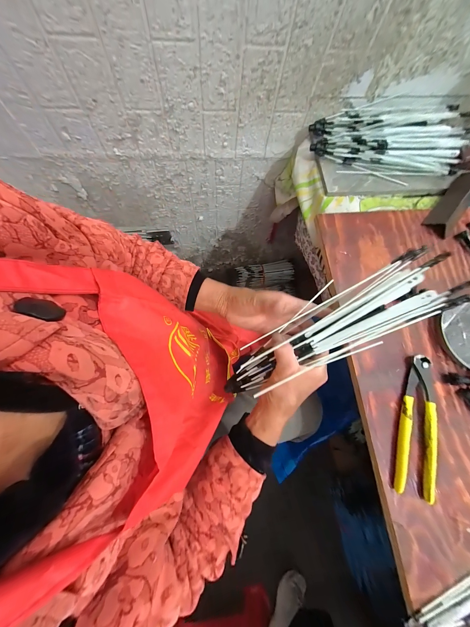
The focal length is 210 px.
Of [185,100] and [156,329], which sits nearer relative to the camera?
[156,329]

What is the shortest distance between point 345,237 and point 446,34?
0.375m

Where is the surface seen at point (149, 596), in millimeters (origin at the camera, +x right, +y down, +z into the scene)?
(-73, 241, 177)

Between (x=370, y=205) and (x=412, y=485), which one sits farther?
(x=370, y=205)

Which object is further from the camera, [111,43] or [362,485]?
[362,485]

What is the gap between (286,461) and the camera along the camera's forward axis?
90.8cm

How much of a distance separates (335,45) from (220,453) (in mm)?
705

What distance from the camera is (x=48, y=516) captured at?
111 millimetres

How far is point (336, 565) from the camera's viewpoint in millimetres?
872

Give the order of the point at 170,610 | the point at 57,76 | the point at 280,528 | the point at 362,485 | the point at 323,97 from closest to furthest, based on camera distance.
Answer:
the point at 170,610, the point at 57,76, the point at 323,97, the point at 362,485, the point at 280,528

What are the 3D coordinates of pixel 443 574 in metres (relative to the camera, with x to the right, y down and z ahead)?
(0.285, 0.356, 0.284)

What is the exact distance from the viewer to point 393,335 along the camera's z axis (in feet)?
1.192

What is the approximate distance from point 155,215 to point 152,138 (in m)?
0.250

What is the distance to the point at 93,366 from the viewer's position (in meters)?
0.130

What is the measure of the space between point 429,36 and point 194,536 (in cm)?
85.7

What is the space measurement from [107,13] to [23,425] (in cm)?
55.6

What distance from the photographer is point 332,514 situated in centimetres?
94.4

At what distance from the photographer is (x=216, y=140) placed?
1.650ft

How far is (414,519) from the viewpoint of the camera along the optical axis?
0.298m

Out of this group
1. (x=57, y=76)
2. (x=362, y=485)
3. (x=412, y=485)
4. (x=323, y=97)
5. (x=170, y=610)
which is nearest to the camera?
(x=170, y=610)

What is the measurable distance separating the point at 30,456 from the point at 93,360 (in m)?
0.070

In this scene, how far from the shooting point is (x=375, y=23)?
13.83 inches

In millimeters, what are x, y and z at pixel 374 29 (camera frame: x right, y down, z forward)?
(239, -487, 357)
